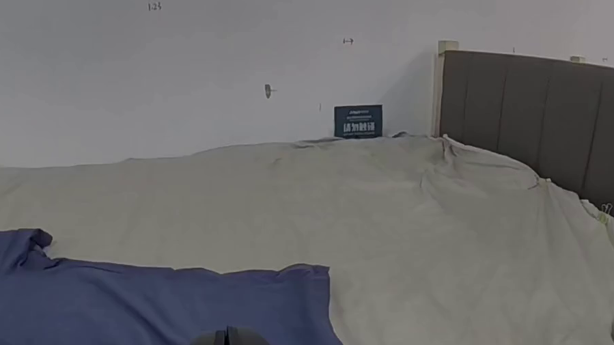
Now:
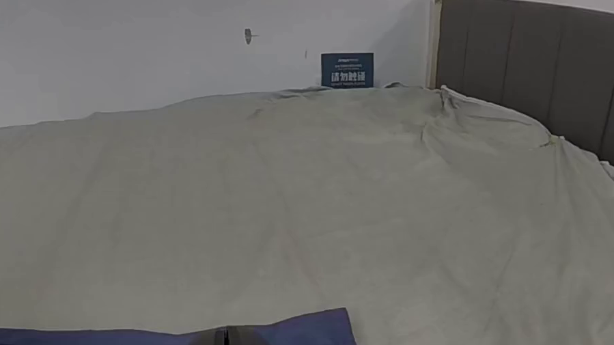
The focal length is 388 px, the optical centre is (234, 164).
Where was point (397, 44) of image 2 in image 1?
[404, 97]
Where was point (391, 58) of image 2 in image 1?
[398, 110]
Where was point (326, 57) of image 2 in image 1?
[339, 110]
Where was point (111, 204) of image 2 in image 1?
[153, 241]
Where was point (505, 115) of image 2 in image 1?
[498, 161]
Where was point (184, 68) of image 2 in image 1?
[210, 120]
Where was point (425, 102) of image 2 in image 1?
[427, 150]
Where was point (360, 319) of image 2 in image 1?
[357, 333]
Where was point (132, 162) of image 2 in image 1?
[167, 206]
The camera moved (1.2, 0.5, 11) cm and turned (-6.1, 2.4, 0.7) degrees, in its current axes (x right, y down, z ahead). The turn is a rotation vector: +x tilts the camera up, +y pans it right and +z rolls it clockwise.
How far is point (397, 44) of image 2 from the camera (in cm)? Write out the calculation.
Match in image 1: (404, 97)
Lens distortion: too large to triangulate
Depth ≈ 113.4 cm
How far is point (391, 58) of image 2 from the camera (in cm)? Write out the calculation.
Match in image 1: (398, 110)
Lens distortion: too large to triangulate
Depth ≈ 114.7 cm
